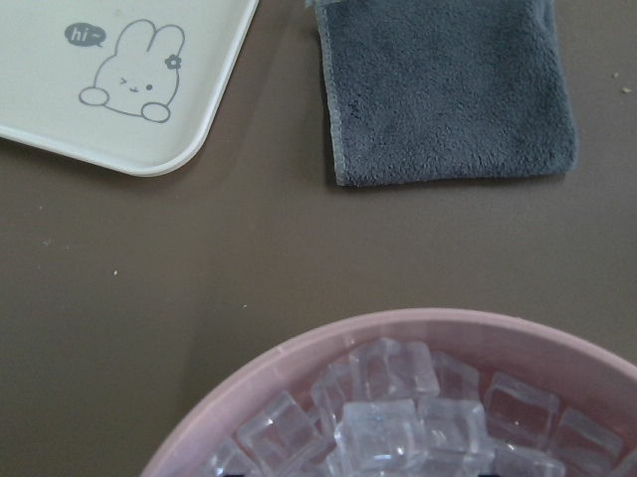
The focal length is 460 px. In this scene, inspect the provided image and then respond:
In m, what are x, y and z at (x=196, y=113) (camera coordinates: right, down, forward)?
(-0.071, -0.071, 0.266)

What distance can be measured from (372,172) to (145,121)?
138mm

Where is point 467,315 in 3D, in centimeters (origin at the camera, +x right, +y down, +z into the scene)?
(4.3, 2.3, 13.3)

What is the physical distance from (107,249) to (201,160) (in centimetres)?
7.2

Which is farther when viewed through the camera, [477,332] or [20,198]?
[20,198]

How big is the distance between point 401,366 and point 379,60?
0.172 metres

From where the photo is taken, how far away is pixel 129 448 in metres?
0.233

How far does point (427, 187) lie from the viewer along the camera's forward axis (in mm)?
247

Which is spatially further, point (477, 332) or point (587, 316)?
point (587, 316)

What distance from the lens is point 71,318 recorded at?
25.1 centimetres

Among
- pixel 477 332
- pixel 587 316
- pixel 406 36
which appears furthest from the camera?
pixel 406 36

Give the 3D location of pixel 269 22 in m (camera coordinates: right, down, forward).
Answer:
(-0.031, -0.130, 0.278)

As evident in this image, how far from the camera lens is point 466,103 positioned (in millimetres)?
244

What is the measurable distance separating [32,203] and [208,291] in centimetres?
12.0

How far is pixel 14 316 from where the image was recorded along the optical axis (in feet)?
0.834

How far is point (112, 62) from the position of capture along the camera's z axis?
0.282 m

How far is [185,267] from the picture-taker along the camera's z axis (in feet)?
0.822

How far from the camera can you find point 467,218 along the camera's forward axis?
0.241m

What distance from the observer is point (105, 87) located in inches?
10.95

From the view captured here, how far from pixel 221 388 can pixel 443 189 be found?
0.160m

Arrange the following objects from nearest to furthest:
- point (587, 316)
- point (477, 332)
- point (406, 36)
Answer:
1. point (477, 332)
2. point (587, 316)
3. point (406, 36)

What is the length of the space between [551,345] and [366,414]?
6.3cm

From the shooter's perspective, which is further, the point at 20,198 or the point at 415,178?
the point at 20,198
